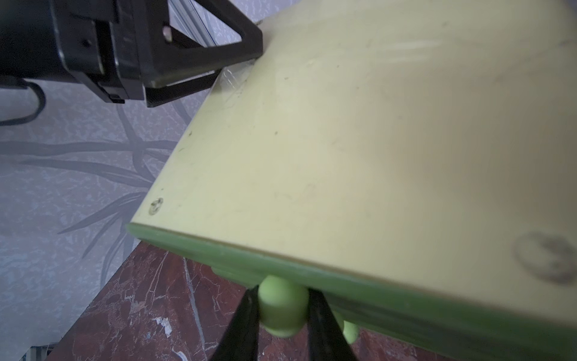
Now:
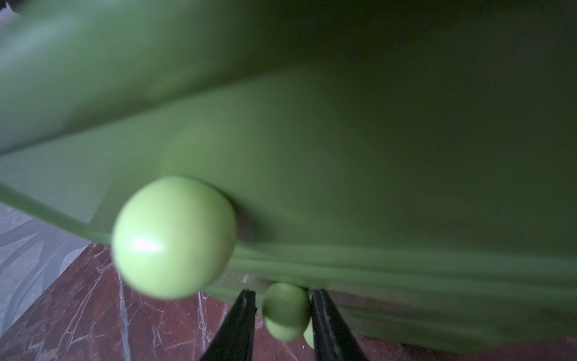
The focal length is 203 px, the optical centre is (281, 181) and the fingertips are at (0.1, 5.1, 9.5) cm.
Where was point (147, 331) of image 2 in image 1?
[208, 299]
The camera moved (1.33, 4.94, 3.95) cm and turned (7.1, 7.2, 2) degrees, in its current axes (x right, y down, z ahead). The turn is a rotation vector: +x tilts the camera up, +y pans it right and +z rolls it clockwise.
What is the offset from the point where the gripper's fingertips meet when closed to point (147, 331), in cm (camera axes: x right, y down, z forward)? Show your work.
Match in image 1: (208, 299)
Lens distortion: small
With the camera's turn undone = (208, 299) rotated by (-7.1, -7.2, -2) degrees = (175, 347)
Disparity in x = 175 - 147 = 28 px
Pixels from centre = 175 - 281 = -106 px
Depth = (focal length * move right - pixels from centre * move ahead) / disparity = (203 * 1.33 - (-106) * 3.95) / 28 = (269.99 - (-418.7)) / 28 = 688.69 / 28 = 24.6 cm
Right of the camera ~ -16.4 cm
Down from the camera ~ 17.0 cm
From the fingertips = (right, down, depth) - fingertips = (-16.4, 17.0, 24.6) - (0.1, 5.1, 9.5) = (-16.5, 11.9, 15.1) cm
Is that point where the fingertips would close? no
